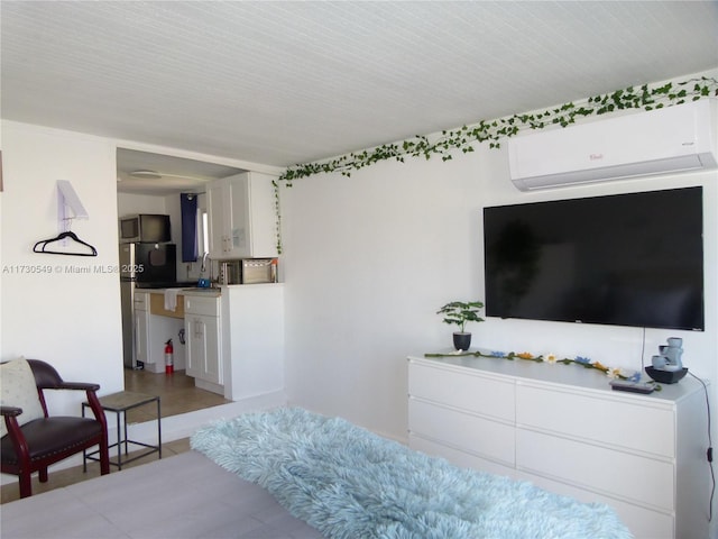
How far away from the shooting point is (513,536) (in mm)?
1271

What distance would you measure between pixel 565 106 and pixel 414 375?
6.17 ft

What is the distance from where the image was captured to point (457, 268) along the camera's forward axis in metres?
3.48

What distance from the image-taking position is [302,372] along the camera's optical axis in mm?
4719

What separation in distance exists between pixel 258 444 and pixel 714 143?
2.42 m

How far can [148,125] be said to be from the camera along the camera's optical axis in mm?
3330

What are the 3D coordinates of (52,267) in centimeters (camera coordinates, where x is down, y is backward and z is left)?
(-1, -341, 213)

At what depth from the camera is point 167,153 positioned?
13.1 ft

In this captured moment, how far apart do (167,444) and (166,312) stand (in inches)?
81.2

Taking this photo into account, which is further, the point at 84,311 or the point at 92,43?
the point at 84,311

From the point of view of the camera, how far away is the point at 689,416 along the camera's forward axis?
2.25 meters

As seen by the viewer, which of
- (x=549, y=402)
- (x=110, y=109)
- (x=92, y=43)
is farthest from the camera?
(x=110, y=109)

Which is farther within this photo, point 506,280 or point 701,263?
point 506,280

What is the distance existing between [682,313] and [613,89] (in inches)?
49.7

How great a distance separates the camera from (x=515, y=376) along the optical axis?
8.66ft

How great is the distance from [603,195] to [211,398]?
3.61m

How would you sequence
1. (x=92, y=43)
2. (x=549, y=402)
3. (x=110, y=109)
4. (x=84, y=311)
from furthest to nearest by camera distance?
(x=84, y=311), (x=110, y=109), (x=549, y=402), (x=92, y=43)

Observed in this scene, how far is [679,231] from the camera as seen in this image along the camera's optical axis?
2.44 metres

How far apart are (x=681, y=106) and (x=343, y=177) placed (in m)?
2.59

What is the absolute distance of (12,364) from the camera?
2.97 meters

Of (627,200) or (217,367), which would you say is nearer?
(627,200)

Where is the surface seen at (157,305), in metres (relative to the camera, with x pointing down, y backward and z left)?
(0.42, -5.71, 2.34)

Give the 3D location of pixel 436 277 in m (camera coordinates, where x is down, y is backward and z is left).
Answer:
(0.06, -3.60, -0.57)
